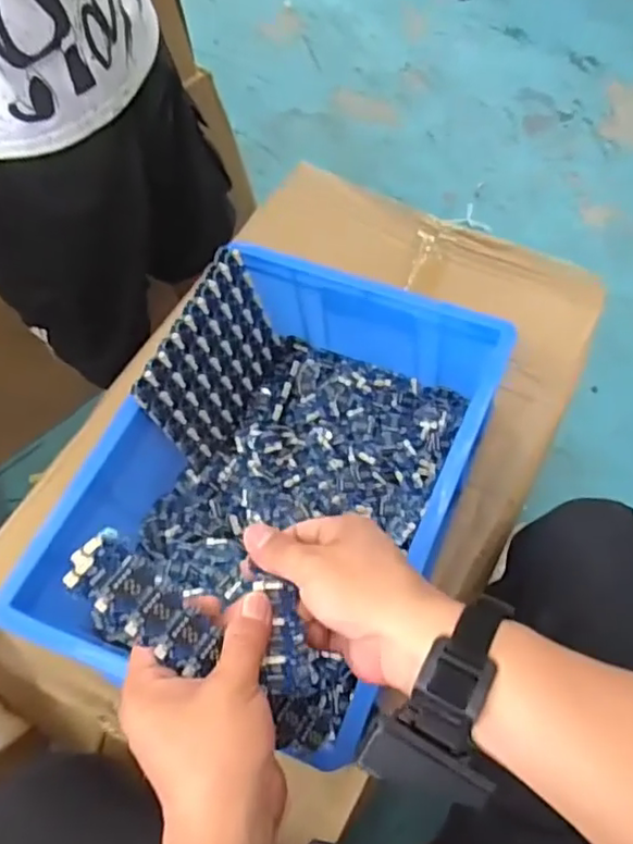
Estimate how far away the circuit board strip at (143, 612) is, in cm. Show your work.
Edges: (74, 551), (207, 675)
Actual span ≈ 10.2 cm
Span in pixels = √((207 - 74)² + (675 - 551)²) = 182 px
Focal length ≈ 670 px
Distance from the camera = focal length × actual span / span in pixels = 670 × 10.2 / 182 = 37.5 cm
